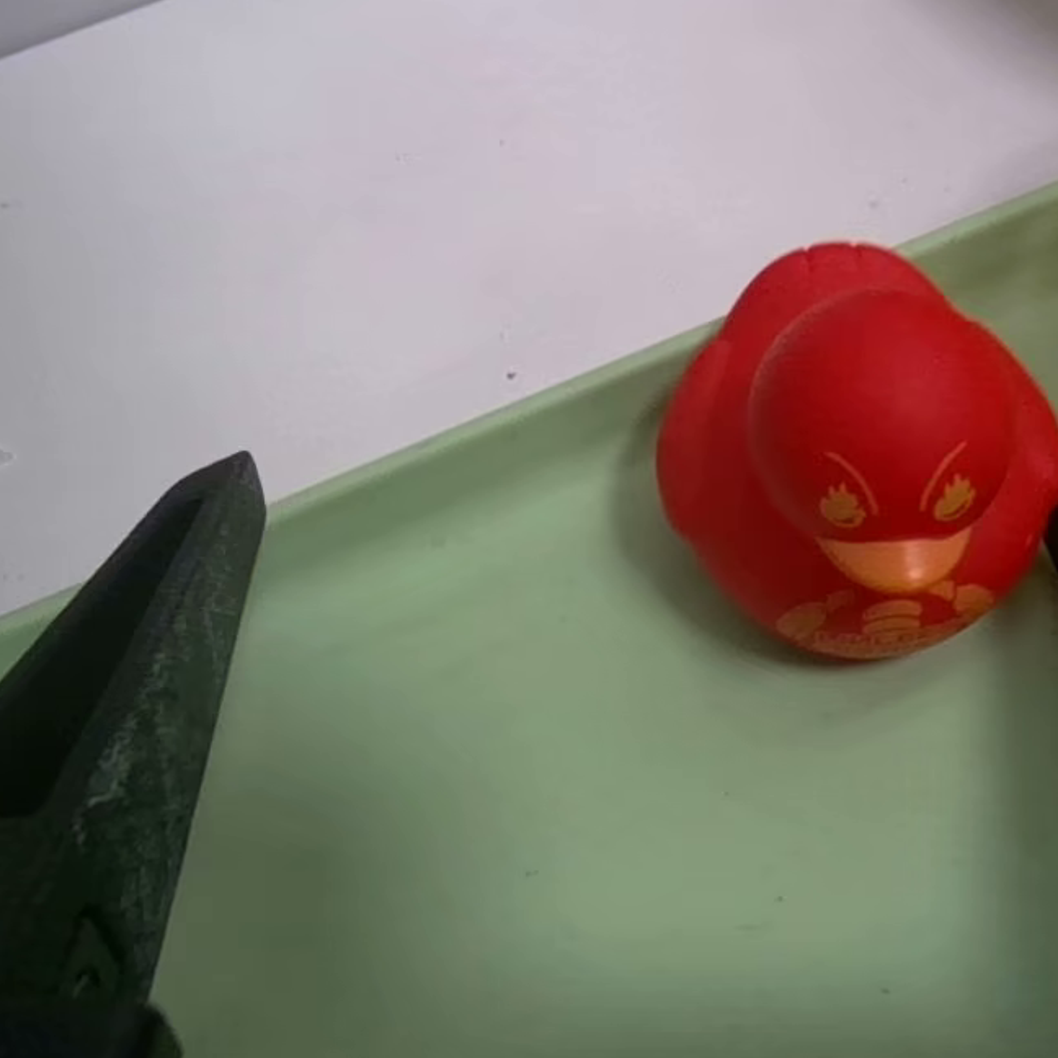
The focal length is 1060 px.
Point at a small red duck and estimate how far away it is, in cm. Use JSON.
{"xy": [864, 474], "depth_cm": 10.2}
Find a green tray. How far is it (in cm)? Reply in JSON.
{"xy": [611, 849], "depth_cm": 12.1}
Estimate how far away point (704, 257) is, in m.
0.171
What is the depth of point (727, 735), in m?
0.126
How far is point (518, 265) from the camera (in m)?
0.176
